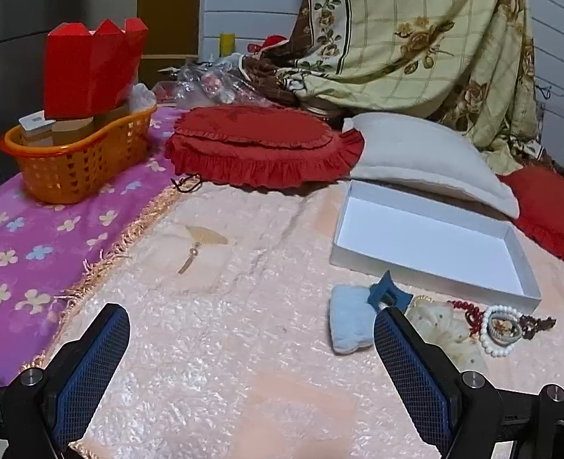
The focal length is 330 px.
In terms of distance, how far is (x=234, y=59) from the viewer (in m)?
1.073

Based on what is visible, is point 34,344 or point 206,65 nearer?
point 34,344

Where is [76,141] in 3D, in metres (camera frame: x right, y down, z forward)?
(-0.328, -0.143, 0.449)

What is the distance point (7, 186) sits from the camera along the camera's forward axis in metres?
0.525

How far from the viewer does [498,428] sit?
5.4cm

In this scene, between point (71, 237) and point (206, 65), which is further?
point (206, 65)

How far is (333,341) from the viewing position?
0.317 metres

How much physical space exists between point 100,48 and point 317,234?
459 mm

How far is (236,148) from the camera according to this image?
0.577 meters

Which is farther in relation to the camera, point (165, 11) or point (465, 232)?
point (165, 11)

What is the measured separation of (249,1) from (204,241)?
1.173 metres

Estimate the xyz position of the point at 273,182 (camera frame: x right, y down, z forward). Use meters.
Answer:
(-0.013, -0.081, 0.568)

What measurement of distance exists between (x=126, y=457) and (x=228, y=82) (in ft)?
3.527

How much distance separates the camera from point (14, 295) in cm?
31.8

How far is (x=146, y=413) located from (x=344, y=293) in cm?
23.2

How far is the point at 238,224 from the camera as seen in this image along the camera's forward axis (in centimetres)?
49.6

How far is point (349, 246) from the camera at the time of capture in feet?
1.574

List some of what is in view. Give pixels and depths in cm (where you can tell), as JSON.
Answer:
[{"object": "empty white shallow box", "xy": [433, 243], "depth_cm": 50.9}, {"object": "white pillow", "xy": [422, 163], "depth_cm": 61.1}, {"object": "orange basket", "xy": [78, 157], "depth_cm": 45.5}, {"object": "white bead bracelet", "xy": [500, 330]}]
